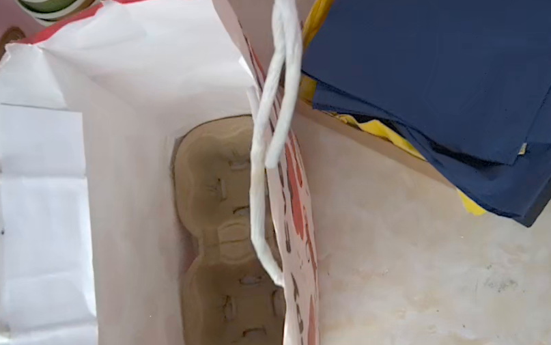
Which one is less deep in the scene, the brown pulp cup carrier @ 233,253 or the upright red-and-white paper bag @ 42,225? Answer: upright red-and-white paper bag
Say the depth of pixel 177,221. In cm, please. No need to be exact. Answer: 42
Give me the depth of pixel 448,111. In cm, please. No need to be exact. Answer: 39
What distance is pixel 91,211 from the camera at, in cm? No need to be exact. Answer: 26
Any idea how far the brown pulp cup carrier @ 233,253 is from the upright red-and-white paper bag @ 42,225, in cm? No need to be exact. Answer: 19
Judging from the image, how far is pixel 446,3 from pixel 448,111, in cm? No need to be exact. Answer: 9
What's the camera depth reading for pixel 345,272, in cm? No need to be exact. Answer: 43
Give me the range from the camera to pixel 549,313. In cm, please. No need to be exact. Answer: 39
